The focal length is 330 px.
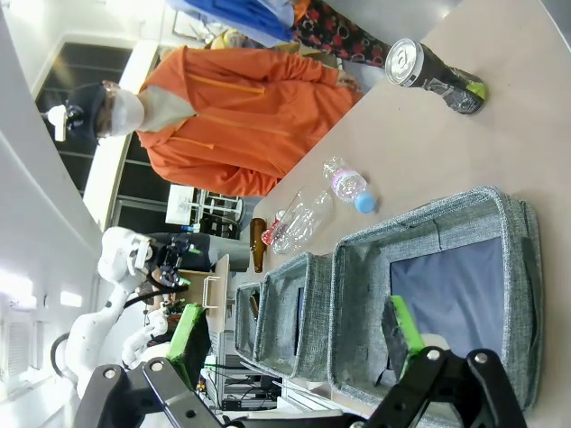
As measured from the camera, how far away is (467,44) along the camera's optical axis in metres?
0.37

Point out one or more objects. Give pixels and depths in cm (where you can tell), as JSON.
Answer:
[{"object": "dark can", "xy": [435, 74], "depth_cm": 30.3}, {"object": "basket", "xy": [429, 228]}]

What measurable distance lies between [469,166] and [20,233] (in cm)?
317.5

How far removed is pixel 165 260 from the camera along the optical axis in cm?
92.1

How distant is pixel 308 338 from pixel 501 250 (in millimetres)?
312

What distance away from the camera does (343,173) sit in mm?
657

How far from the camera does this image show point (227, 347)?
2336 millimetres

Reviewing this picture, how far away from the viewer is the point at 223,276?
2.33 m

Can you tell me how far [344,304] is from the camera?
463 millimetres

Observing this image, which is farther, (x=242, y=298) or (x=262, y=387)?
(x=262, y=387)

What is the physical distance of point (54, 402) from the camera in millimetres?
2487

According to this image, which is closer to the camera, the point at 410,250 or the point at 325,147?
the point at 410,250

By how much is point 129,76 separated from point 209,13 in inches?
162.10

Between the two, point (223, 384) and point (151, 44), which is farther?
point (151, 44)

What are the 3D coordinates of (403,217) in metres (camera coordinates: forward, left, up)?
(0.353, -0.133, -0.004)

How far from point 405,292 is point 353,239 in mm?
107

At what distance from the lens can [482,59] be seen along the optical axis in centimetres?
34.3

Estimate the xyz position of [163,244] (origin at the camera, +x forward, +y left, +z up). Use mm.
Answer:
(930, 363, -90)
